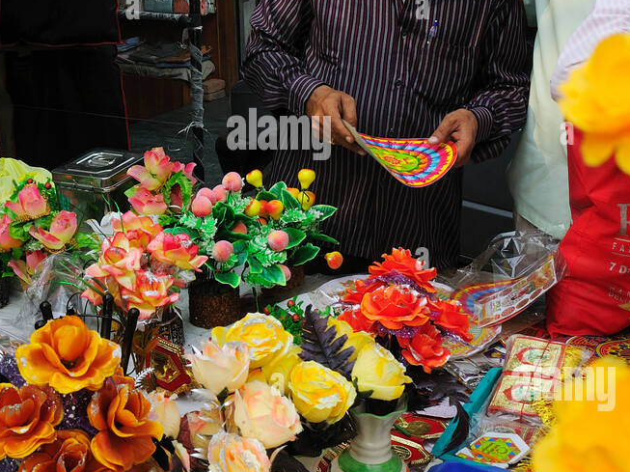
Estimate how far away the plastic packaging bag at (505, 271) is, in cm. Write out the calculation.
Edge pixels: (468, 313), (556, 241)
Actual size ≈ 21.6 cm
Apparent size = √((556 − 468)² + (313 − 241)²) = 114 px
Focal length ≈ 930 px
Depth = focal length × actual size / apparent size = 930 × 21.6 / 114 = 176.2 cm
